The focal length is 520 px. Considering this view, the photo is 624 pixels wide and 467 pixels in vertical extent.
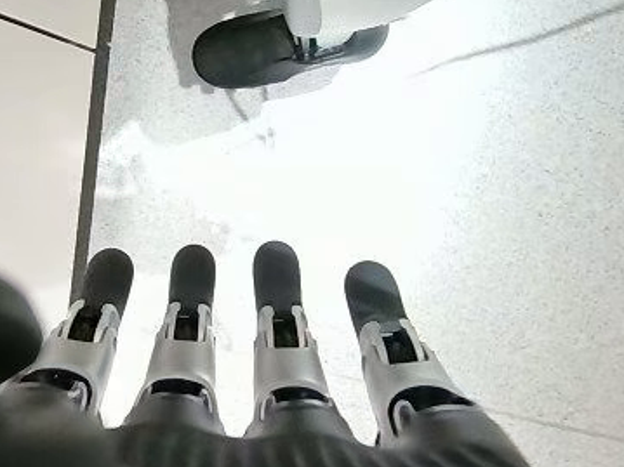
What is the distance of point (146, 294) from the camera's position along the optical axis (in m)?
0.555

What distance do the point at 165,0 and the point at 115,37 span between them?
2.41 inches

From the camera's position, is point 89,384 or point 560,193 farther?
point 560,193

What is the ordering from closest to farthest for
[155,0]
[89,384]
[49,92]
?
[89,384] < [49,92] < [155,0]

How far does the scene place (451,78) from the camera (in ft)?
1.819

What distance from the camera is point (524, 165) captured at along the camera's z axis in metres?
0.575

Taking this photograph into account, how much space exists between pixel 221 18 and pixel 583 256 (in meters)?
0.429

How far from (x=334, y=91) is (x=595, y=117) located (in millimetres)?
242

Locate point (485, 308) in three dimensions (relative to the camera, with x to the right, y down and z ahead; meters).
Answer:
(0.175, 0.079, 0.598)

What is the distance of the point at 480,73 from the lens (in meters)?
0.556

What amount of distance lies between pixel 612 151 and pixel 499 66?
0.135m

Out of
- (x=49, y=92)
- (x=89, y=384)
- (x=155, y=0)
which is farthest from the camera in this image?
(x=155, y=0)

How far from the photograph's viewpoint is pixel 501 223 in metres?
0.583

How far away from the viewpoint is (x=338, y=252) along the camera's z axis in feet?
1.883

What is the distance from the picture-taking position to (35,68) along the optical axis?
13.56 inches

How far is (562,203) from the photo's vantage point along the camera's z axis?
584 mm

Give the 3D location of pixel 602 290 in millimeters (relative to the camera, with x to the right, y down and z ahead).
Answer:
(281, 60, 599)

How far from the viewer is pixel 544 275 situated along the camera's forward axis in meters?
0.594

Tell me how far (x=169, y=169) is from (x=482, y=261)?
0.337 meters

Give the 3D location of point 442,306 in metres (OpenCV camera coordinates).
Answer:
(0.133, 0.078, 0.595)

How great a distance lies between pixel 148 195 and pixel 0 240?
0.728ft

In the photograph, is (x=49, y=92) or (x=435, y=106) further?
(x=435, y=106)

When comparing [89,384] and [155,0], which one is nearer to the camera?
[89,384]
